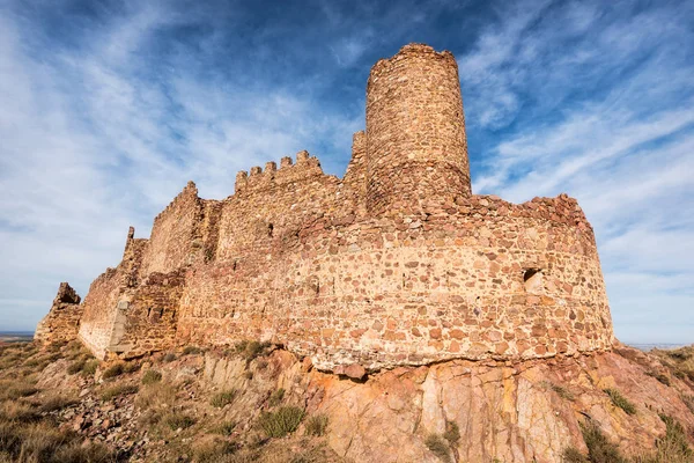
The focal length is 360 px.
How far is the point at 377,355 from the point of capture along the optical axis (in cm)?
745

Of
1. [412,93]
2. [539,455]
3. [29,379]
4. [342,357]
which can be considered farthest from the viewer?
[29,379]

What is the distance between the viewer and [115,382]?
467 inches

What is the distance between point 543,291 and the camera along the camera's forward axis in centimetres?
761

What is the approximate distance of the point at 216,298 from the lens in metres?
13.8

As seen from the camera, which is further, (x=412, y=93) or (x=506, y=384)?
(x=412, y=93)

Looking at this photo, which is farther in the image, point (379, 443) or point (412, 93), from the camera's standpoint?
point (412, 93)

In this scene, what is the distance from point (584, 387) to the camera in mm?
7027

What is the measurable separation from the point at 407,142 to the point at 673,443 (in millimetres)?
8968

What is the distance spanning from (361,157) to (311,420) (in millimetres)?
9708

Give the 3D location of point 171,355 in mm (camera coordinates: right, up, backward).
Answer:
(-6460, -4584, -13266)

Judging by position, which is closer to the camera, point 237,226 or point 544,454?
point 544,454

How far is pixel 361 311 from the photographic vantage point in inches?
313

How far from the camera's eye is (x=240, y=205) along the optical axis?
60.1 ft

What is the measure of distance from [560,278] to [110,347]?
14401 millimetres

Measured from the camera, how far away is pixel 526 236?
7.93 m

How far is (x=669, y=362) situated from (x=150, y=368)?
53.6 ft

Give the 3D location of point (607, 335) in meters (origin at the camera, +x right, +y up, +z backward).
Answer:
(6.26, -2.49, -8.64)

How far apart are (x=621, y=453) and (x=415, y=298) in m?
4.09

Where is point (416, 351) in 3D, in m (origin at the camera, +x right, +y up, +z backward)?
(1.40, -2.40, -7.21)

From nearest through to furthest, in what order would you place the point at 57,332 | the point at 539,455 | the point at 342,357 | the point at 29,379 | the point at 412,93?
the point at 539,455
the point at 342,357
the point at 412,93
the point at 29,379
the point at 57,332

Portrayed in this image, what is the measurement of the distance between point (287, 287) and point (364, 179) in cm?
569

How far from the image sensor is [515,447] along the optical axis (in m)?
5.98
